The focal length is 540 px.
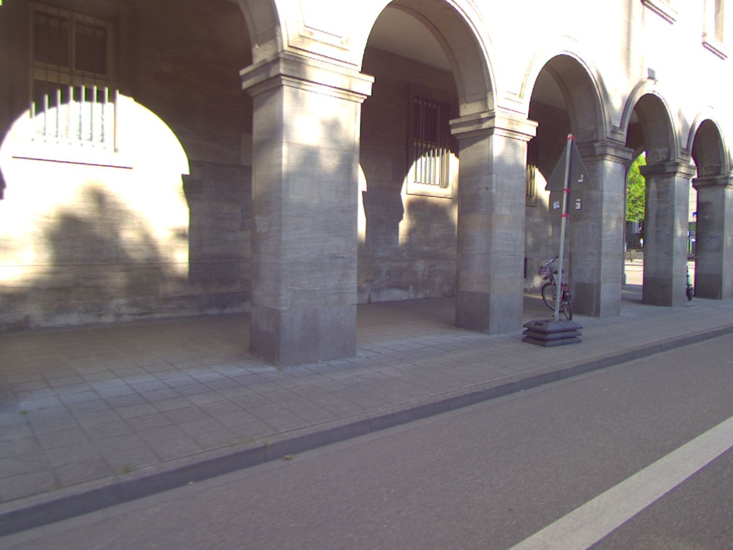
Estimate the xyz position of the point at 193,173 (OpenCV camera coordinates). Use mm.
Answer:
(-2835, -1601, 8770)

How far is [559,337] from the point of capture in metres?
7.88

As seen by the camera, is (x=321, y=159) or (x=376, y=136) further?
(x=376, y=136)

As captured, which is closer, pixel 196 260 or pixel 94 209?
pixel 94 209

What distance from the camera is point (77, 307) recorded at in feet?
25.5

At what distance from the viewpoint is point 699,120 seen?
44.0ft

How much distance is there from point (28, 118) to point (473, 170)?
21.3 ft

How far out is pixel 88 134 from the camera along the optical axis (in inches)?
314

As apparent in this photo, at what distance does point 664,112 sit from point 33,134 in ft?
42.6

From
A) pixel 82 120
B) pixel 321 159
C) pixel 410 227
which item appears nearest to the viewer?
pixel 321 159

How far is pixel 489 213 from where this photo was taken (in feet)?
27.7

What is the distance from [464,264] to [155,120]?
17.7ft

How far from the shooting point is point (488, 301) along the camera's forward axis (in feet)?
27.9

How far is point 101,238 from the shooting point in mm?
7947

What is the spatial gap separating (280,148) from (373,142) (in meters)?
5.52

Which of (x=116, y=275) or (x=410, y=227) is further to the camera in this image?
(x=410, y=227)

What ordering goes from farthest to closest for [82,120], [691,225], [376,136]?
[691,225] > [376,136] > [82,120]

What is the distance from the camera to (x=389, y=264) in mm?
11692

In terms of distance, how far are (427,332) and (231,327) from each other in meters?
2.93

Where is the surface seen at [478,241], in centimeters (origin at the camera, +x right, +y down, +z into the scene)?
(179, -52, 863)

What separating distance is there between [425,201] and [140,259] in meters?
6.45

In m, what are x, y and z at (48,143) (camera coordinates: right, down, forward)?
(-4.49, -1.79, 7.52)

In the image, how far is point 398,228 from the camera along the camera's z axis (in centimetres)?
1185
